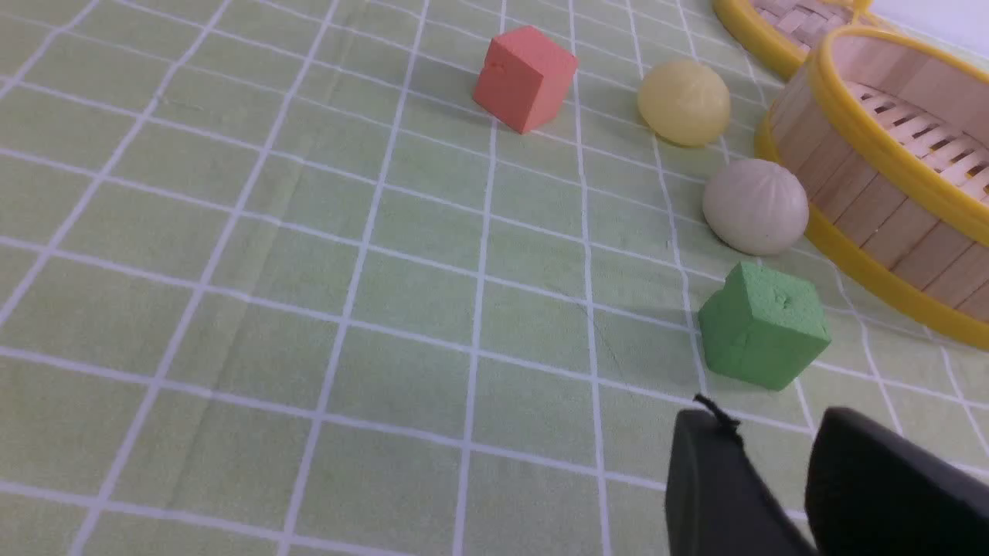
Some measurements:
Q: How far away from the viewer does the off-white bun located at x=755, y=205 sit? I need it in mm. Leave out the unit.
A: 337
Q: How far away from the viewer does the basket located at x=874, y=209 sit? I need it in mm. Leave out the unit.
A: 352
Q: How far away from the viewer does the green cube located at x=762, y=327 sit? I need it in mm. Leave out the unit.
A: 266
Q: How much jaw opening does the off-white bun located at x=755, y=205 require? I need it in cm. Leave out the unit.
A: 5.2
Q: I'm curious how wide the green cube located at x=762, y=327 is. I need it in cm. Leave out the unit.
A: 5.0
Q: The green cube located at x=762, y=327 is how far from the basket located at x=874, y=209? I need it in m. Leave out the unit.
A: 0.134
